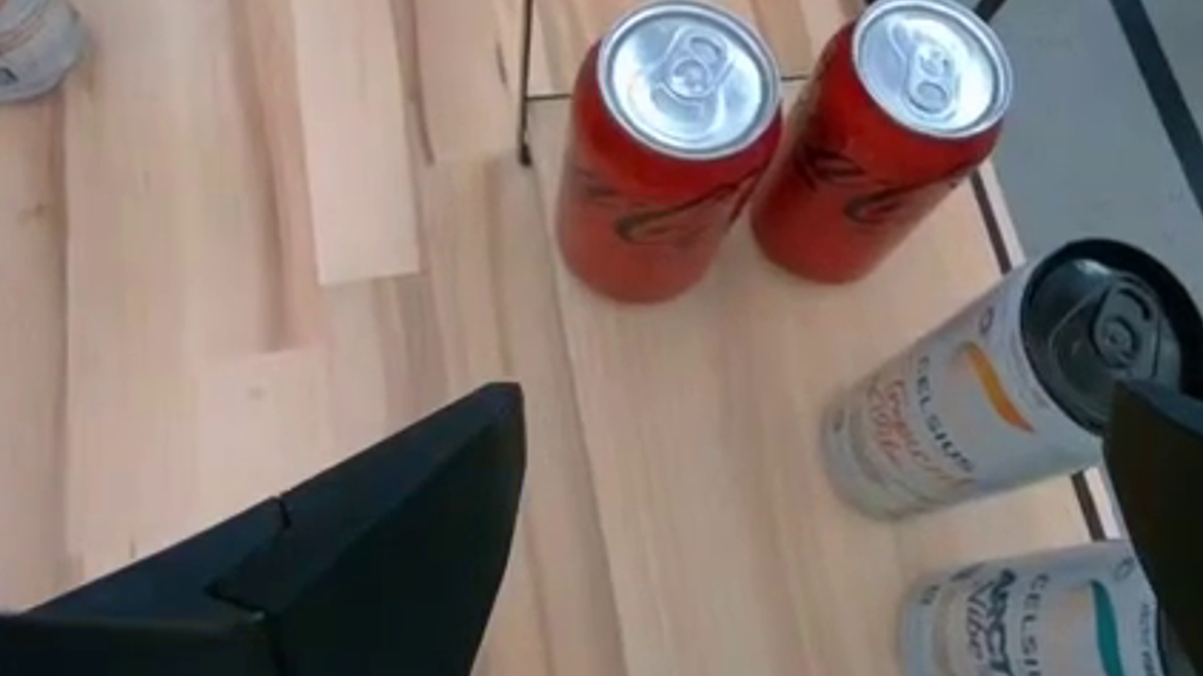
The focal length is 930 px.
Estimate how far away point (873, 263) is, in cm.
37.6
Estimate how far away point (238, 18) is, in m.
0.424
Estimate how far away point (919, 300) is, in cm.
40.2
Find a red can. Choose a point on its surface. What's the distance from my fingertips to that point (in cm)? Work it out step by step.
Where the fingertips would meet: at (829, 413), depth ≈ 10.9 cm
Red can: at (902, 109), depth ≈ 28.6 cm
Ahead = object depth − fingertip depth = 28.6 − 10.9 = 17.7 cm
Right of the fingertips ≈ 4.0 cm
Down from the fingertips ≈ -6.4 cm
Distance = √(ahead² + right² + down²) = √(17.7² + 4.0² + (-6.4)²) = 19.2 cm
